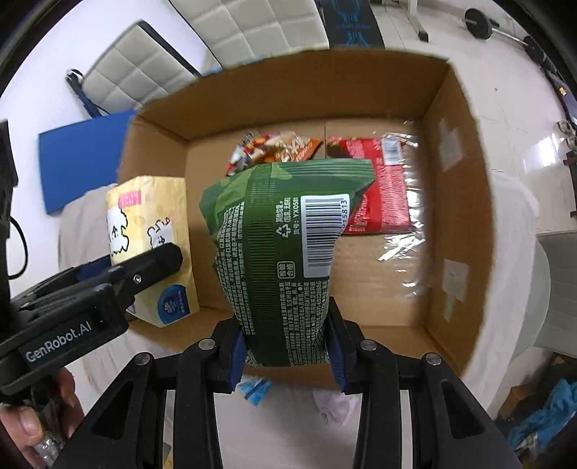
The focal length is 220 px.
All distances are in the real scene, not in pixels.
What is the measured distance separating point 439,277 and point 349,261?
0.098 meters

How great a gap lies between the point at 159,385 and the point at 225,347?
0.100ft

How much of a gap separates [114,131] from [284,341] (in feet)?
2.931

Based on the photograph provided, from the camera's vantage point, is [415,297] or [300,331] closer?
[300,331]

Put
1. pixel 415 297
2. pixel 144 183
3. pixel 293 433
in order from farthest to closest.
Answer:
1. pixel 293 433
2. pixel 415 297
3. pixel 144 183

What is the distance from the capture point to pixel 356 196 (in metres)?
0.075

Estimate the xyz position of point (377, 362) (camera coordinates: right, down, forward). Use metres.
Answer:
(0.030, 0.039, 0.062)

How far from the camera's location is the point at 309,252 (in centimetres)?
7.8

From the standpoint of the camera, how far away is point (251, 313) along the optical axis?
8.8 cm

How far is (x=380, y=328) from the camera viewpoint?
0.212 metres

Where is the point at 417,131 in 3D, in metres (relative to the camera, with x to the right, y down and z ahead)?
(0.150, -0.129, 0.197)

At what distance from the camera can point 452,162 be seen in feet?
0.478

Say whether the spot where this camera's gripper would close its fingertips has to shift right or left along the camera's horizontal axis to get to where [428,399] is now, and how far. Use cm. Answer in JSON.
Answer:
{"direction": "right", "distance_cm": 4.2}

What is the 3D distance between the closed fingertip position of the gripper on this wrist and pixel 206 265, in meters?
0.182

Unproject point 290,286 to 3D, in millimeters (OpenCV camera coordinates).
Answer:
(1, 16, 82)

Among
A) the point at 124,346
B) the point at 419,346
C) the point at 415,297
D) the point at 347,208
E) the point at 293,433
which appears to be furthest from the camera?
the point at 124,346

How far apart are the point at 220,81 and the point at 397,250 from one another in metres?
0.242

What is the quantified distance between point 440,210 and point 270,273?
0.192 m

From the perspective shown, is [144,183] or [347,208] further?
[144,183]

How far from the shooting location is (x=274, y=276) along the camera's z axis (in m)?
0.081

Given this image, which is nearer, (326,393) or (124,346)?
(326,393)

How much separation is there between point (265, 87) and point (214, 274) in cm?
22.6

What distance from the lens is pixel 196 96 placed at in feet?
0.578

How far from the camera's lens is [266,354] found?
0.322ft

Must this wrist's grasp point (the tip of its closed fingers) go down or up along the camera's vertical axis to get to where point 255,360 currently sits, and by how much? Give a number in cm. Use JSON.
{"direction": "down", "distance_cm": 2.2}

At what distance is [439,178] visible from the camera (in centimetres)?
17.7

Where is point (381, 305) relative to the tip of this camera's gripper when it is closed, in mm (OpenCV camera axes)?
(101, 28, 89)
